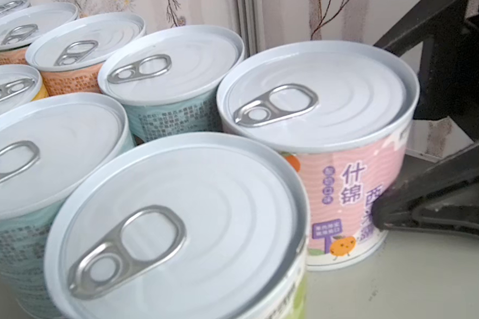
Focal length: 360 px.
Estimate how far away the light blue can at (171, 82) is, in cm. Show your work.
Physical size ≈ 5.7 cm
Opposite edges: (103, 92), (224, 75)
Size in pixels = √((224 − 103)² + (92 − 75)²) = 122 px
Depth = focal length × physical size / size in pixels = 360 × 5.7 / 122 = 16.8 cm
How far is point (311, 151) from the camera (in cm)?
12.4
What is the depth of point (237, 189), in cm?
11.1
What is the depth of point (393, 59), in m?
0.15
